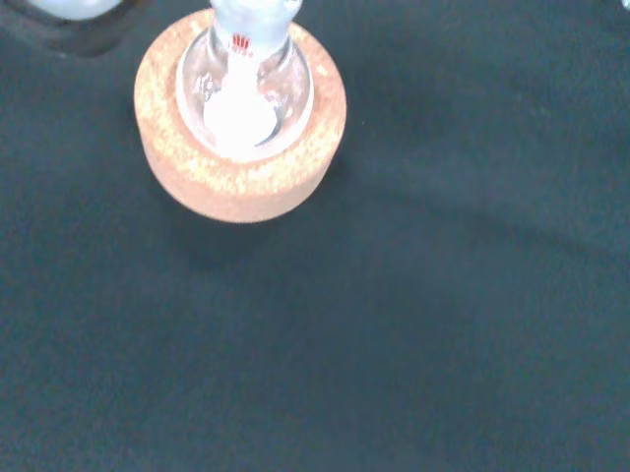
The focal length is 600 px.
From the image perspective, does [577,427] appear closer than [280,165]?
No

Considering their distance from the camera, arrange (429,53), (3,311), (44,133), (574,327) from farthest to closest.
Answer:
(429,53) → (574,327) → (44,133) → (3,311)

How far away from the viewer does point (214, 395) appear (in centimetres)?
22.1

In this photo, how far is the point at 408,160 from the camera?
10.41 inches

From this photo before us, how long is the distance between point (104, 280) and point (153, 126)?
0.198 ft

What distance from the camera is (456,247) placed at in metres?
0.257

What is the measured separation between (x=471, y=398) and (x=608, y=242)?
99 mm

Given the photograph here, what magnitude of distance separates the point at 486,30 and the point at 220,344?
0.195 m

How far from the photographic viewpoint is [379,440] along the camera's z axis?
8.96 inches

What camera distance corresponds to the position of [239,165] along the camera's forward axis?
0.219 m

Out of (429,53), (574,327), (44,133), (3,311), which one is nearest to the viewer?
(3,311)

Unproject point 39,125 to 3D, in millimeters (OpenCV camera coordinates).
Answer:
(-108, -44, 237)

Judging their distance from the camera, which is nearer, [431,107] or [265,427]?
[265,427]

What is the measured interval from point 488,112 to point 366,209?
0.259ft

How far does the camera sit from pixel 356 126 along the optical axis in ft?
0.866

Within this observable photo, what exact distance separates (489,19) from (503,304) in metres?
0.141

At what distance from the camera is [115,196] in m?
0.235

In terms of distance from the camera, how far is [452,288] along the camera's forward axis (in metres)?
0.251

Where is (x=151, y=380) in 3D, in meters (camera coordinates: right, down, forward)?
(-0.060, 0.052, 0.218)

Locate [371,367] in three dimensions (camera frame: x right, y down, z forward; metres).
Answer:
(0.021, 0.051, 0.235)

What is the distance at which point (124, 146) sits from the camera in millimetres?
241

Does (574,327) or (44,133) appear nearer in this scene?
(44,133)

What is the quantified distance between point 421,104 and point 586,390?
0.141 m
